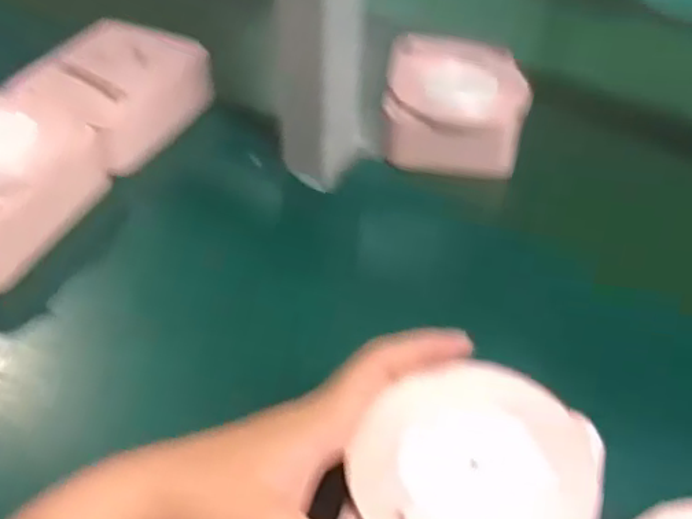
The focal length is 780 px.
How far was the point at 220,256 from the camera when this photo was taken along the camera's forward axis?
0.55 metres

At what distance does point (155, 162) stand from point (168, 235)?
0.175 ft

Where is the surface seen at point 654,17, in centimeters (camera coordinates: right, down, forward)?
(31.8, -25.0, 78.9)

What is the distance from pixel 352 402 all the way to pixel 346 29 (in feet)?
0.81

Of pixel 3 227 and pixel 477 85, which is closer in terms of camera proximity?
pixel 3 227

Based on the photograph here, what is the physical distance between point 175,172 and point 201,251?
58 millimetres

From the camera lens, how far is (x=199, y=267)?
0.55 m

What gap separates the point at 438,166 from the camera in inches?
22.09

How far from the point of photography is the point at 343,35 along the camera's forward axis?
475 mm

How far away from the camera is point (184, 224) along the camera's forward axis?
0.54 m

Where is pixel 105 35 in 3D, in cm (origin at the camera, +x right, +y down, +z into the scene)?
(-18.2, -17.0, 59.2)

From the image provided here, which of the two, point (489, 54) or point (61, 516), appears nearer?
point (61, 516)

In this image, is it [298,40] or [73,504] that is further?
[298,40]

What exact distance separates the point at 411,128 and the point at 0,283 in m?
0.29

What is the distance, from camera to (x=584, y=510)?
0.31 metres

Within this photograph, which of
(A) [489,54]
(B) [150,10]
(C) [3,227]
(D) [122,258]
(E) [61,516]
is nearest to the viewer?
(E) [61,516]

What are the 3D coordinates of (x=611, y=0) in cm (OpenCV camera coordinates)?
(28.1, -27.4, 80.9)

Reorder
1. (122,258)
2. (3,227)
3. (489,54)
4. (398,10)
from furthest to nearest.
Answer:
(398,10) > (489,54) > (122,258) > (3,227)

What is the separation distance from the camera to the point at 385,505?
12.11 inches

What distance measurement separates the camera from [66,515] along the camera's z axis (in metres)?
0.28

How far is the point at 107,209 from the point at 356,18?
0.21 metres

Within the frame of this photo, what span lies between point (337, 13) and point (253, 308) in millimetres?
220

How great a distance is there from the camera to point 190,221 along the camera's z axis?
53.7 cm
